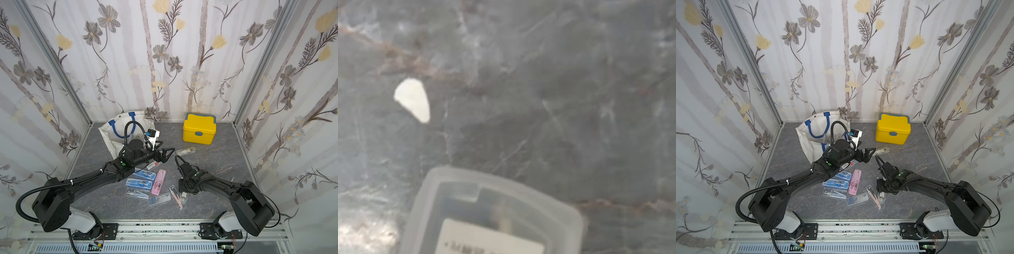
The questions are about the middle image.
<question>depth of pixel (x=549, y=82)
Report lengths in centimeters. Roughly is fine. Spell it out.</question>
<answer>Nine centimetres</answer>
<question>If you stretched a string from pixel (x=621, y=33) straight to pixel (x=566, y=140), how long would it be? Report lengths in centimeters. Roughly is fine. Spell it out.</question>
<answer>Three centimetres</answer>
<question>How far is pixel (x=566, y=140) from me, looking through this camera? Report lengths in centimeters. Roughly is fine. Spell it out.</question>
<answer>Nine centimetres</answer>
